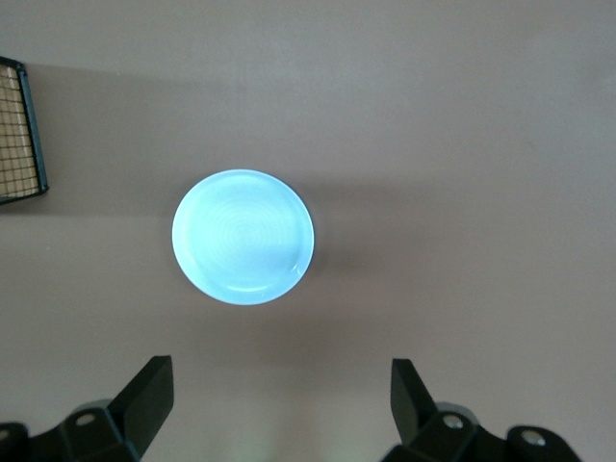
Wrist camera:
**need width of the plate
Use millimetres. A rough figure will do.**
187 millimetres.

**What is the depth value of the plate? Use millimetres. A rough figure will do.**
503 millimetres.

